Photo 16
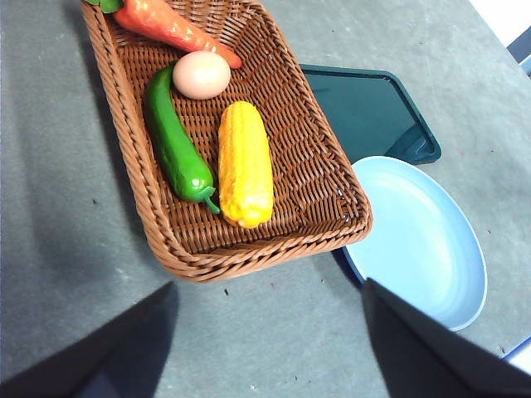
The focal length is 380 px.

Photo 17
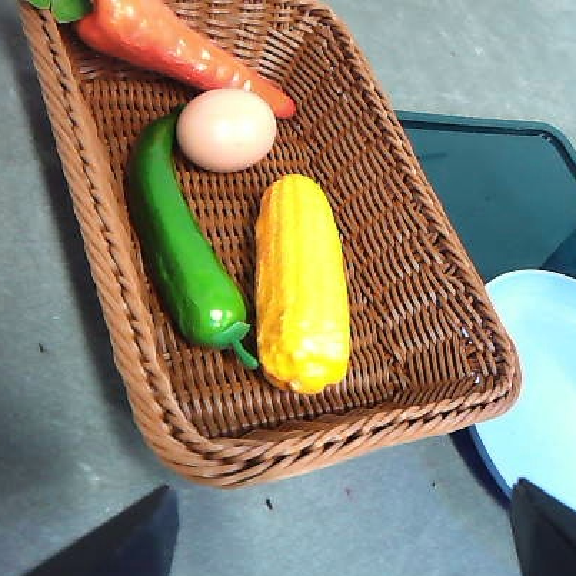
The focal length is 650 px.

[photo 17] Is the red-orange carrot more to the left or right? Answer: left
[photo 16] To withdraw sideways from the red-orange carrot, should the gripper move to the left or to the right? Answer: right
